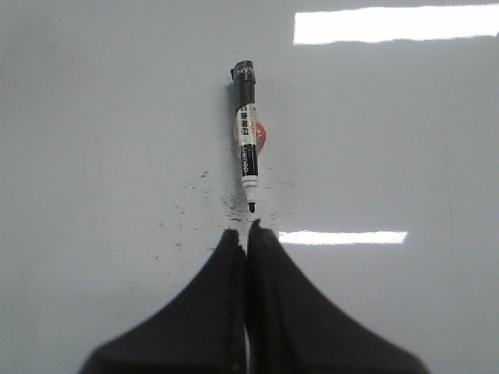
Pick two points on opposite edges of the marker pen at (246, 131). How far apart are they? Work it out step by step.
Physical size: about 13.5 cm
Edge pixels: (242, 62), (251, 212)
Size in pixels = sqrt((251 - 242)^2 + (212 - 62)^2) = 150 px
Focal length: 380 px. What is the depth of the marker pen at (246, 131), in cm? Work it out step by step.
Depth = focal length * physical size / size in pixels = 380 * 13.5 / 150 = 34.2 cm
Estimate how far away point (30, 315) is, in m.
0.324
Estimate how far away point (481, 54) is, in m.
0.373
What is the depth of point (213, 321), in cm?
7.0
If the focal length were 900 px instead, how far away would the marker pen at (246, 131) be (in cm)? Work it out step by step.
Depth = focal length * physical size / size in pixels = 900 * 13.5 / 150 = 81.0 cm
